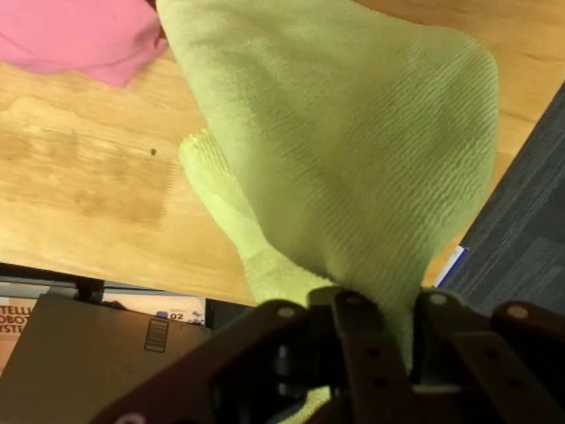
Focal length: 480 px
Which one is more in the foreground, point (283, 413) or point (159, 29)?
Point (283, 413)

What's the z-distance of point (2, 164) from the camera? [inches] No need to be exact.
15 inches

distance camera point (406, 4)
[inches] No need to be exact.
13 inches

How far back from point (472, 359) is point (159, 201) along the optical axis? [inches] No need to be exact.
13 inches

What's the camera's distance to point (424, 198)? [inches] No need to be exact.
5 inches

How far is it from point (159, 29) over to point (472, 359)? [inches] No need to be exact.
11 inches

